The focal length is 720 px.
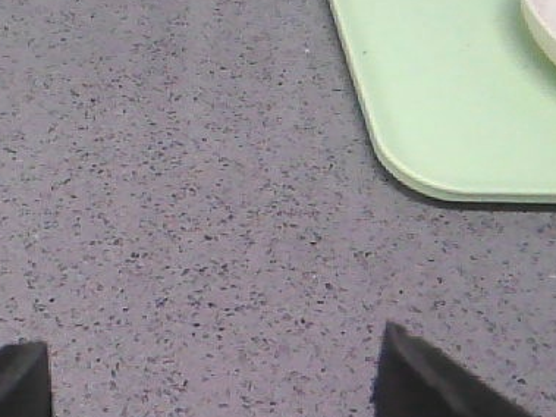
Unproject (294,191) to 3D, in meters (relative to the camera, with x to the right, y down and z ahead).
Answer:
(0.007, -0.008, 0.323)

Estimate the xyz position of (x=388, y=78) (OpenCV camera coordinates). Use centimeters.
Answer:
(5.8, -6.8, 38.9)

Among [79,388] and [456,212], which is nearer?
[79,388]

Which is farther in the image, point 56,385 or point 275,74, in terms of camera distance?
point 275,74

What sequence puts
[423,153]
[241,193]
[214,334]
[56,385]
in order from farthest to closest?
[423,153], [241,193], [214,334], [56,385]

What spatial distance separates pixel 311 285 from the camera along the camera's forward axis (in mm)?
288

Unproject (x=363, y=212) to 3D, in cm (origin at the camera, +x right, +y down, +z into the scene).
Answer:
(3.7, 0.2, 32.0)

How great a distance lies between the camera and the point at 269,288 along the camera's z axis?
11.15 inches

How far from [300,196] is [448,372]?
0.22 metres

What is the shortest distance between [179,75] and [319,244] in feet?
0.41

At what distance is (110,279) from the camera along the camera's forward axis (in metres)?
0.27

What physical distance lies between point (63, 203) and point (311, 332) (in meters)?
0.12

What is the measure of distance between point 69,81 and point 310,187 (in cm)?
13.2

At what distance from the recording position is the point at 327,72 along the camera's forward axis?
15.28 inches

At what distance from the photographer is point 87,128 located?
330mm

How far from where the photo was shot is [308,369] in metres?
0.26

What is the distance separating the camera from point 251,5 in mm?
423

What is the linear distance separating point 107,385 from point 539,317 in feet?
0.56

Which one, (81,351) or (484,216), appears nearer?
(81,351)

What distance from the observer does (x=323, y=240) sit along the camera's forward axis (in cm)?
30.5

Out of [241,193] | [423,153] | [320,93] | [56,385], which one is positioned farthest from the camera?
[320,93]

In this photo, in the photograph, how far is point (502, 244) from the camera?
1.051ft

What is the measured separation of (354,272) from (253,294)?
44 mm
